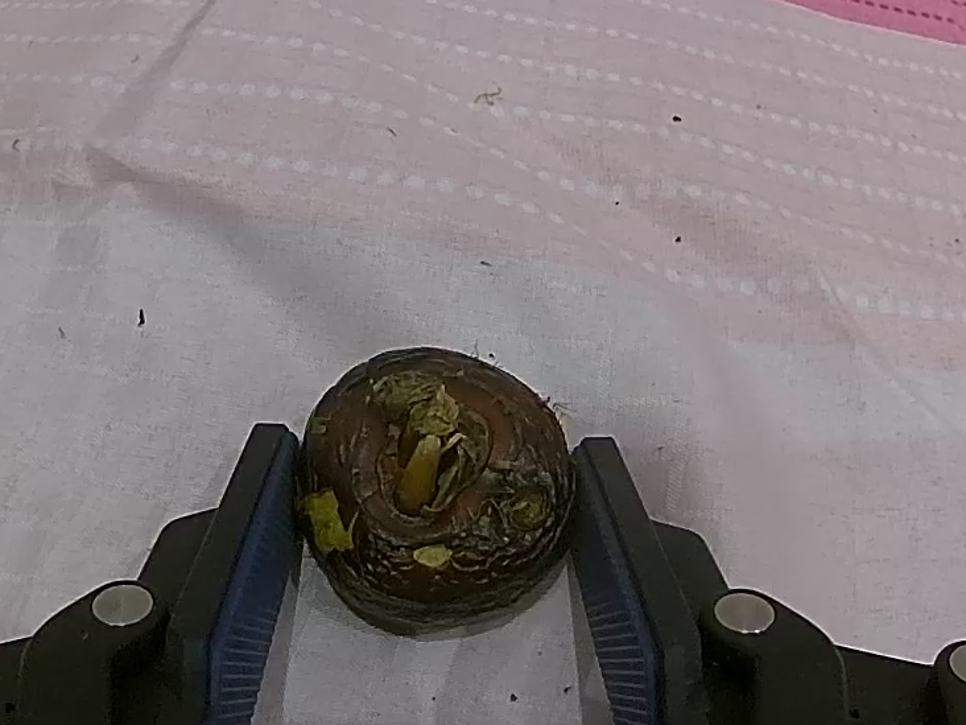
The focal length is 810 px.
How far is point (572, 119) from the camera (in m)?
0.183
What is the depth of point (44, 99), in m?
0.179
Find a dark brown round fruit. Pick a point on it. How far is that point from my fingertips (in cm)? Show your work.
Where the fingertips would meet: pixel (436, 469), depth: about 12.9 cm
Dark brown round fruit: pixel (437, 473), depth: about 10.2 cm
Ahead = object depth - fingertip depth = 10.2 - 12.9 = -2.7 cm
Right of the fingertips: about 0.0 cm
Down from the fingertips: about -0.7 cm
Distance = sqrt(ahead^2 + right^2 + down^2) = sqrt((-2.7)^2 + 0.0^2 + (-0.7)^2) = 2.8 cm
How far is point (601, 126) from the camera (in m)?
0.183
